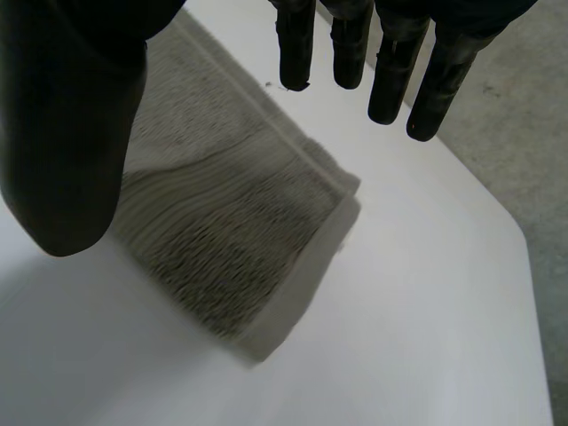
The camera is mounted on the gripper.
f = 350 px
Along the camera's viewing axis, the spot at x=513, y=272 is 47.4 centimeters out.
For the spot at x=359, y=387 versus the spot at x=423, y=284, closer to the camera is the spot at x=359, y=387.
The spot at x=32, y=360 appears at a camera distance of 13.8 centimeters.
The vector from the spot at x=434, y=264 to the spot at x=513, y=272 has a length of 20.9 centimeters.
